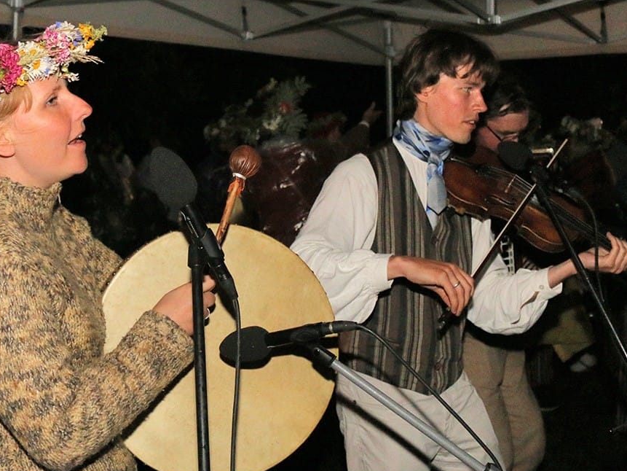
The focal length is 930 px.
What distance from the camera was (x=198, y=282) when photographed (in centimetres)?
194

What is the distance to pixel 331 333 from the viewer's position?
2.03m

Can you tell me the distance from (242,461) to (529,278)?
132 cm

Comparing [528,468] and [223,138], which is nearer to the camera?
[528,468]

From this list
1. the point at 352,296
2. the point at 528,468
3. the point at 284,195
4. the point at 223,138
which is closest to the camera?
the point at 352,296

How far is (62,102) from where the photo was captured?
7.14 feet

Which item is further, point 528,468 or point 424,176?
point 528,468

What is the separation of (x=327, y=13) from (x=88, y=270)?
4.28 meters

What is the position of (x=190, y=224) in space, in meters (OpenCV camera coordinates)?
(-0.26, -0.02, 1.94)

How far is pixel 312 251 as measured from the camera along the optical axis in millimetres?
2999

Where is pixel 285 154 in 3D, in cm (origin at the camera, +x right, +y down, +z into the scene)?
(-16, -46, 536)

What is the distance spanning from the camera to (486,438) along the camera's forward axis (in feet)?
10.6

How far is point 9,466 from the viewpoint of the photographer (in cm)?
199

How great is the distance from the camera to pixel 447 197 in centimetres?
333

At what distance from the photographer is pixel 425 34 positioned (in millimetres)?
3425

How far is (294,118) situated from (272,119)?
15 centimetres

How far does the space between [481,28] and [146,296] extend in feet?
16.0

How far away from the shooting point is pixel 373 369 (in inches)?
122

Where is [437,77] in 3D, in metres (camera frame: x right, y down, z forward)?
(0.44, -0.56, 3.29)

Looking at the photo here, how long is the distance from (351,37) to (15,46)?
514 cm

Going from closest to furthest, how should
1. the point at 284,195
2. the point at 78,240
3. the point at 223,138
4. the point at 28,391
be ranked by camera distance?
the point at 28,391
the point at 78,240
the point at 284,195
the point at 223,138

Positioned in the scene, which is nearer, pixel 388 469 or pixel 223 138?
pixel 388 469

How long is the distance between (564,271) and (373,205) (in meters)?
0.69
